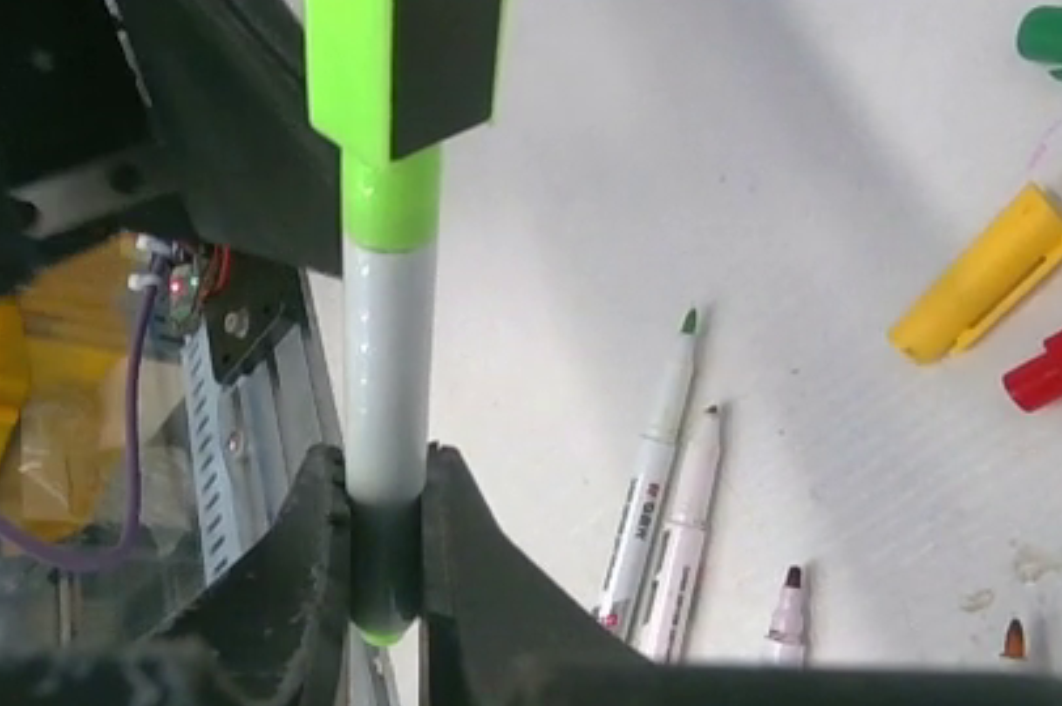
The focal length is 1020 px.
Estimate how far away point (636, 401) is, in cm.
28.4
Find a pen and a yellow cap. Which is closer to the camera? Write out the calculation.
Pen: pixel (639, 521), depth: about 26.8 cm
Yellow cap: pixel (1029, 239), depth: about 19.9 cm
Comparison: 19.9 < 26.8
Answer: yellow cap
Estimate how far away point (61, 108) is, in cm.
17.8
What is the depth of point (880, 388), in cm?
22.8
